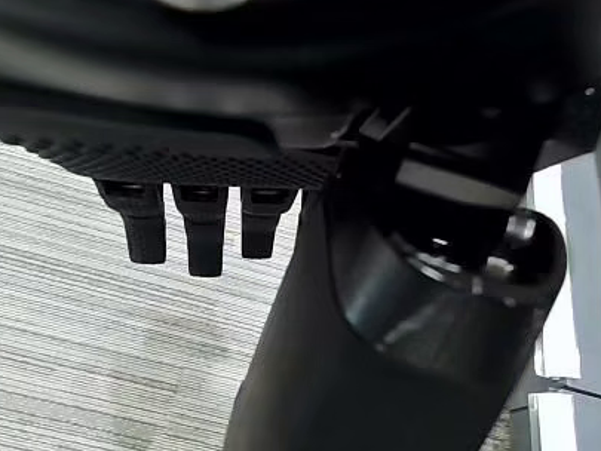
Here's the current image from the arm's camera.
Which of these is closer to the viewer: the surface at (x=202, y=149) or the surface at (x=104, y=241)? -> surface at (x=202, y=149)
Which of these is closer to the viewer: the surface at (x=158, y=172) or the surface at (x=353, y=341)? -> surface at (x=353, y=341)
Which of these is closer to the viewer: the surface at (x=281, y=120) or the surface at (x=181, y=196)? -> surface at (x=281, y=120)
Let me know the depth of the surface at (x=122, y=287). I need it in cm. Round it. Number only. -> 59
